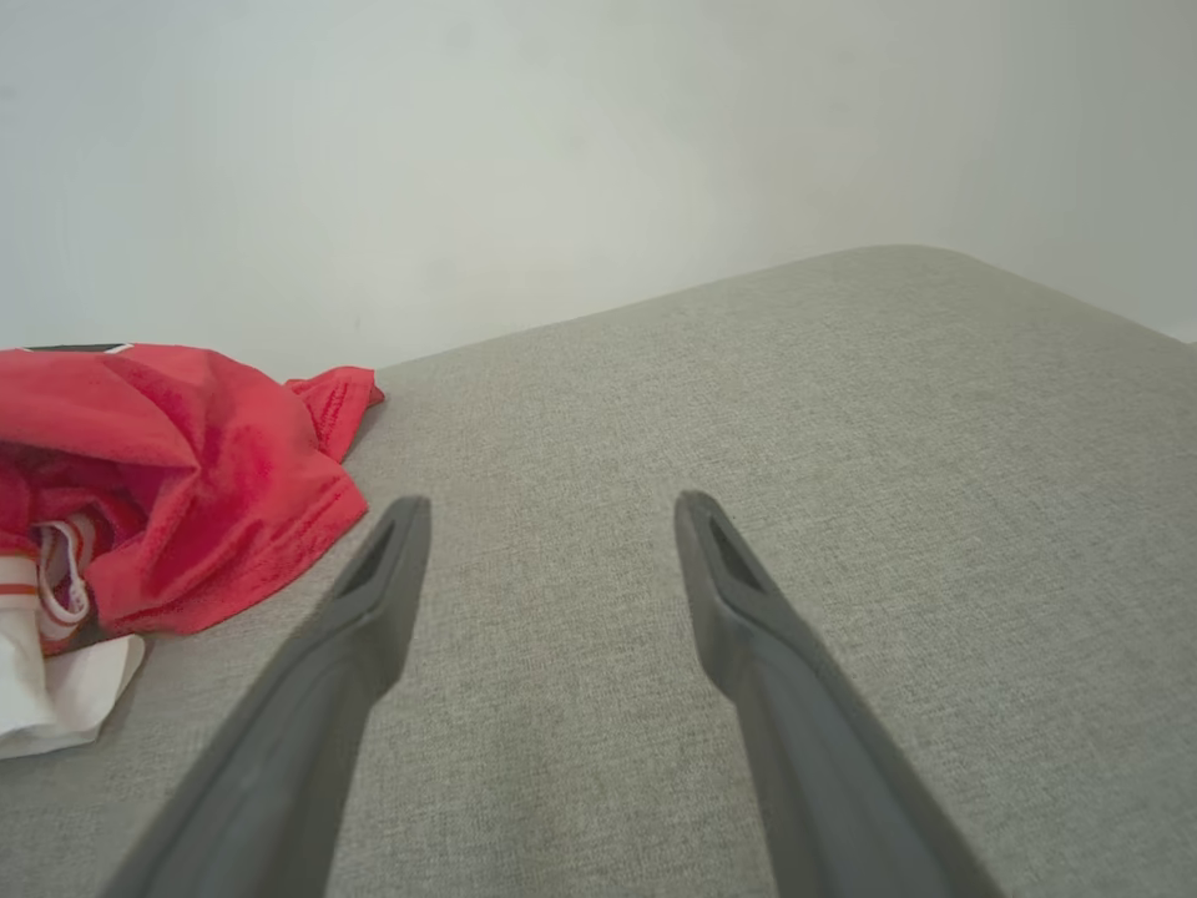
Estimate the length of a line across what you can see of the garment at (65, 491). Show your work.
Actual size ≈ 13.1 cm
Edges: (31, 350), (116, 704)
Apparent size = √((116 - 31)² + (704 - 350)²) = 364 px
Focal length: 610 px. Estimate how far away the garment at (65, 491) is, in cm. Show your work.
Distance = focal length × actual size / apparent size = 610 × 13.1 / 364 = 22.0 cm
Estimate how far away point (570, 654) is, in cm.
19.5
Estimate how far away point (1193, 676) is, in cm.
15.2
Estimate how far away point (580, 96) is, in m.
0.500
